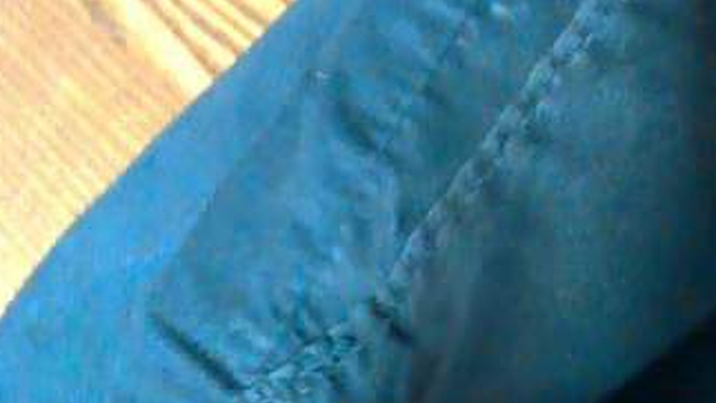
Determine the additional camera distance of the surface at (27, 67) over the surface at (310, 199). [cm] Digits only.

8

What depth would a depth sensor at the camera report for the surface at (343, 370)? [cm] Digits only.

12

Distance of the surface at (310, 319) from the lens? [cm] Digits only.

13

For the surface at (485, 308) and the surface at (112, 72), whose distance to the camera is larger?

surface at (112, 72)

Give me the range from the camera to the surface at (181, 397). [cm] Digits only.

14

